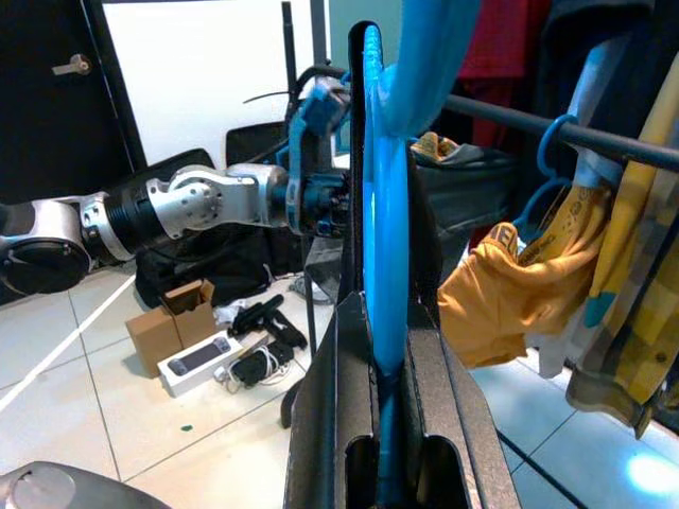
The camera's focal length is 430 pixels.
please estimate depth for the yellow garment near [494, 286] Approx. 43.5cm
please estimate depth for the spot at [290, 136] Approx. 37.1cm
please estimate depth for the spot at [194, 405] Approx. 122.8cm
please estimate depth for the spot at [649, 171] Approx. 40.5cm
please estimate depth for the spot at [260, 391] Approx. 126.5cm
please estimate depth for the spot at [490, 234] Approx. 44.1cm
